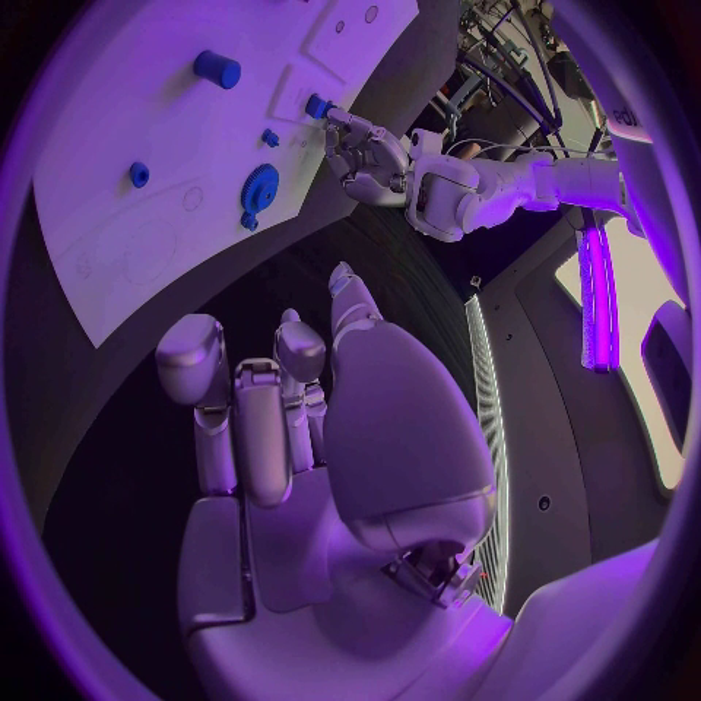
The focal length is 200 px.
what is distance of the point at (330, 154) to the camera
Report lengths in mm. 242 millimeters
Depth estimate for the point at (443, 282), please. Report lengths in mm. 2297 millimeters
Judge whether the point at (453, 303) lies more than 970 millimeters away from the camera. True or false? true
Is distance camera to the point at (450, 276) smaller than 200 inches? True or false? true
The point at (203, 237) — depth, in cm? 19.6 centimeters
